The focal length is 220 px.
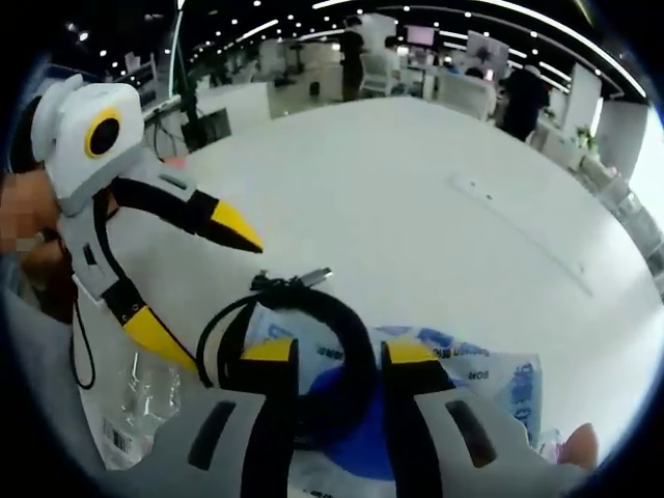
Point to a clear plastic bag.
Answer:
(135, 405)

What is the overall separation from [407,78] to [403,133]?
2917 millimetres

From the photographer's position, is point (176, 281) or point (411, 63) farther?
point (411, 63)

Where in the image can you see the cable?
(223, 332)

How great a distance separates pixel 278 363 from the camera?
8.1cm

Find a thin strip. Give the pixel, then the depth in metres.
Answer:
(488,192), 0.267 metres

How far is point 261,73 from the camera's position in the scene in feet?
11.070

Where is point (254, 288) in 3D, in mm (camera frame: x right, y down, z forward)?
(-66, 35, 167)

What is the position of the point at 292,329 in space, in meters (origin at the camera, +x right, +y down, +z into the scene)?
(-0.030, 0.057, 0.140)

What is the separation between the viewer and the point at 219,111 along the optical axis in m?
1.339

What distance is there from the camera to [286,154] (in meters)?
0.339

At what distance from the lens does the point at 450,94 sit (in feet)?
4.700

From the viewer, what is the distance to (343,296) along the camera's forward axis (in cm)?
16.7

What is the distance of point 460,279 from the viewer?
17.3 centimetres

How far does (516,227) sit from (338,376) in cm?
27.3

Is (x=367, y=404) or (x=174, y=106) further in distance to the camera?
(x=174, y=106)

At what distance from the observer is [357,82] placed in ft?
8.275

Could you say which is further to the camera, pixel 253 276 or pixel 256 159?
pixel 256 159

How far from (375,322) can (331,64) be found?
15.371 feet

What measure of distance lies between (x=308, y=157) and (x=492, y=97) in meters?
2.067

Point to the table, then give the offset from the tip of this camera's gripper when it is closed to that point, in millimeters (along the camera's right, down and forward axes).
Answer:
(415, 228), offset (70, -72, 88)
